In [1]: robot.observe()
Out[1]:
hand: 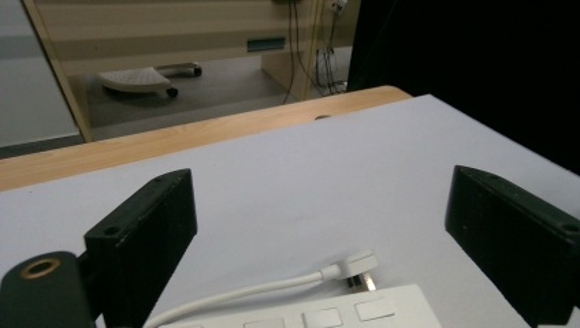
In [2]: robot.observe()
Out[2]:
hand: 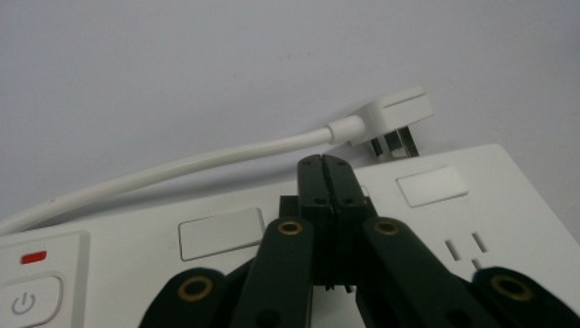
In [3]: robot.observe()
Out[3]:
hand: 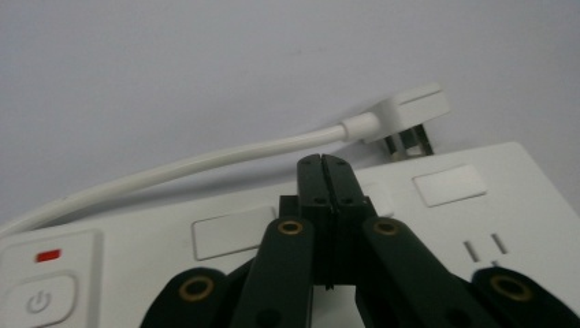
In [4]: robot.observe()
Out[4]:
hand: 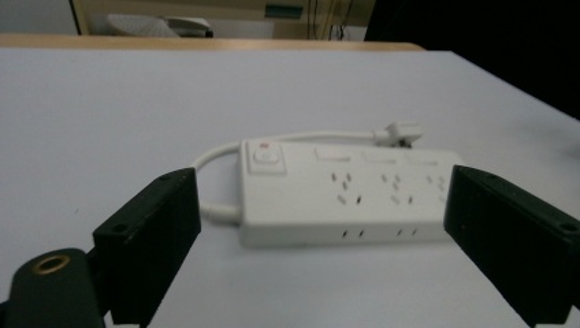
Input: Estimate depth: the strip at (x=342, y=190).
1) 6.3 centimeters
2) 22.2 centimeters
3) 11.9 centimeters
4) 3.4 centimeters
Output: 2)
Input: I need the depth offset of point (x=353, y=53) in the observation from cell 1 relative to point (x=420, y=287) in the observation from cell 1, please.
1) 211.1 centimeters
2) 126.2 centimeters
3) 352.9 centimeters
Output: 2)
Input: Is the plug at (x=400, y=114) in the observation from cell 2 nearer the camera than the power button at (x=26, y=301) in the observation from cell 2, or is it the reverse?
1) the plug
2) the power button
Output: 2)
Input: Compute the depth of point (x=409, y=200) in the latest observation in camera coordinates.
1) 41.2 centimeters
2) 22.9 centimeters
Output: 2)
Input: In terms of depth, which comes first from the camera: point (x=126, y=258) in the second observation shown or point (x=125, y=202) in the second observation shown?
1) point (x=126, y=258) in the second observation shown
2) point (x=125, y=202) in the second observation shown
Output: 1)
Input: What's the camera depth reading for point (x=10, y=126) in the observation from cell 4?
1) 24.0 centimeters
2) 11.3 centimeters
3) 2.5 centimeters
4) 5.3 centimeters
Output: 1)
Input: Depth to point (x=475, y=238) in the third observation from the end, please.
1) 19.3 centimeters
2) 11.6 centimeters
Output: 2)
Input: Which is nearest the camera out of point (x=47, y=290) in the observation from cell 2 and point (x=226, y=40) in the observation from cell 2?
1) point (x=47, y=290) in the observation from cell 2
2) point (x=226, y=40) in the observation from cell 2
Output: 1)
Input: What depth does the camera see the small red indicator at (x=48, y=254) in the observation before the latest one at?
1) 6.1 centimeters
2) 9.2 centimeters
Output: 2)
